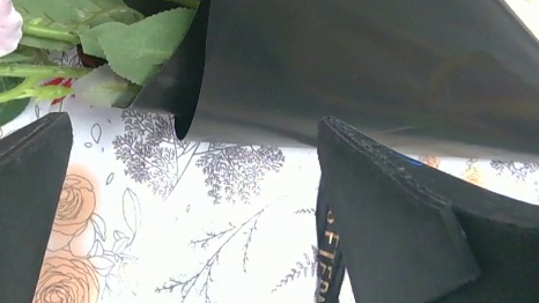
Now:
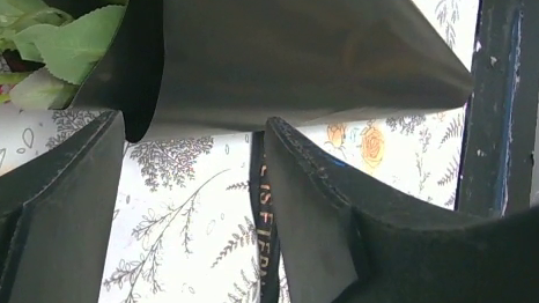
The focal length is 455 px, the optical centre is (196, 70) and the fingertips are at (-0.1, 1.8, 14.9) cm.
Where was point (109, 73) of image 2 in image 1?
[173, 77]
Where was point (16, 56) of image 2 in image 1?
[81, 50]
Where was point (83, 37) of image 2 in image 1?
[149, 38]
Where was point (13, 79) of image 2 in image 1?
[81, 73]
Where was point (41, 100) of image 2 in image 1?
[103, 96]
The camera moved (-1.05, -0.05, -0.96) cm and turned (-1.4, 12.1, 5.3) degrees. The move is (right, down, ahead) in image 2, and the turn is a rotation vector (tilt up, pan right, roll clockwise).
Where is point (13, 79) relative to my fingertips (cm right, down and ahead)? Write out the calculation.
Same point in image 1: (81, 73)
Lens distortion: small
Without the rotation = (81, 73) rotated by (1.4, -12.1, -5.3) degrees = (-28, 78)
Shift in x = -28 - 13 = -41 px
Pixels from centre = -28 - 196 = -224 px
Depth = (focal length * move right - pixels from centre * move ahead) / shift = (455 * (-1.05) - (-224) * (-0.96)) / (-41) = (-477.75 - 215.04) / (-41) = -692.79 / (-41) = 16.9 cm
Right of the camera = (x - centre x) * depth / focal length = (13 - 196) * 16.9 / 455 = -6.8 cm
Down from the camera = (y - centre y) * depth / focal length = (79 - 70) * 16.9 / 455 = 0.3 cm
Offset = (right, down, depth) - fingertips = (-6.8, 0.3, 16.9) - (-0.1, 1.8, 14.9) = (-6.7, -1.5, 2.0) cm
If I closed now, would that point be between the fingertips? no
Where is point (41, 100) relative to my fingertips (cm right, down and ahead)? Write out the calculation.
Same point in image 1: (103, 96)
Lens distortion: small
Without the rotation = (103, 96) rotated by (1.4, -12.1, -5.3) degrees = (0, 100)
Shift in x = 0 - 41 = -41 px
Pixels from centre = 0 - 196 = -196 px
Depth = (focal length * move right - pixels from centre * move ahead) / shift = (455 * (-1.05) - (-196) * (-0.96)) / (-41) = (-477.75 - 188.16) / (-41) = -665.91 / (-41) = 16.2 cm
Right of the camera = (x - centre x) * depth / focal length = (41 - 196) * 16.2 / 455 = -5.5 cm
Down from the camera = (y - centre y) * depth / focal length = (100 - 70) * 16.2 / 455 = 1.1 cm
Offset = (right, down, depth) - fingertips = (-5.5, 1.1, 16.2) - (-0.1, 1.8, 14.9) = (-5.4, -0.7, 1.3) cm
If I closed now, would that point be between the fingertips? no
